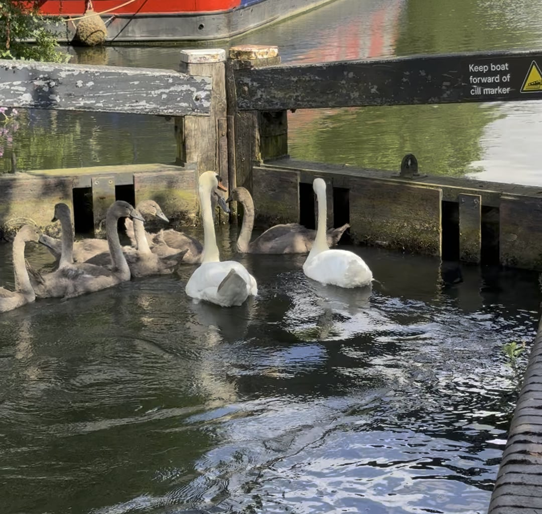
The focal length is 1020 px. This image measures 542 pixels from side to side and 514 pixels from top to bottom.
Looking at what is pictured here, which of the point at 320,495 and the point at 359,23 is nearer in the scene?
the point at 320,495

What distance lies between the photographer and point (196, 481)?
209 inches

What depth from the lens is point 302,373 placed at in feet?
22.2

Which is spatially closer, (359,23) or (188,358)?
(188,358)

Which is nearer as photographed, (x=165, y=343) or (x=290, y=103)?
(x=165, y=343)

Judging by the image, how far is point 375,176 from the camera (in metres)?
9.95

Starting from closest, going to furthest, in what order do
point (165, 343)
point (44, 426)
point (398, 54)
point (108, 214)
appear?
point (44, 426), point (165, 343), point (108, 214), point (398, 54)

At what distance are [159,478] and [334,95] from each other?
209 inches

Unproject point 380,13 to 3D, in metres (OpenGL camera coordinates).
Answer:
(3.44, 7.64, -32.12)

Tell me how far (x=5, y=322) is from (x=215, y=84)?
3.79 metres

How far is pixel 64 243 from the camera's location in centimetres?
891

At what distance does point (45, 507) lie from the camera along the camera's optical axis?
5125 millimetres

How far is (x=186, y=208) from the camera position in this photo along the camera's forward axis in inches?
429

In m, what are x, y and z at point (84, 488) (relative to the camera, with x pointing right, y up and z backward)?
(-0.97, -1.20, -5.30)

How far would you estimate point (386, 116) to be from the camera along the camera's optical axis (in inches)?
650

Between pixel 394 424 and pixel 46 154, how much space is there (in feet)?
31.1

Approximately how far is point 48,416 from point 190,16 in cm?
2164

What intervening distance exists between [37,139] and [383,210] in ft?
24.0

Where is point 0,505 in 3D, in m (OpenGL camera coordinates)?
(-1.36, -1.25, -5.16)

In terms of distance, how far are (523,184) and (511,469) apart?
7.84 meters

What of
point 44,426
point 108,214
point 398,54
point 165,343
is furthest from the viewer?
point 398,54

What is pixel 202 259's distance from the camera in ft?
30.1

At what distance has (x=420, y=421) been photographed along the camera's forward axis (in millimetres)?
5906
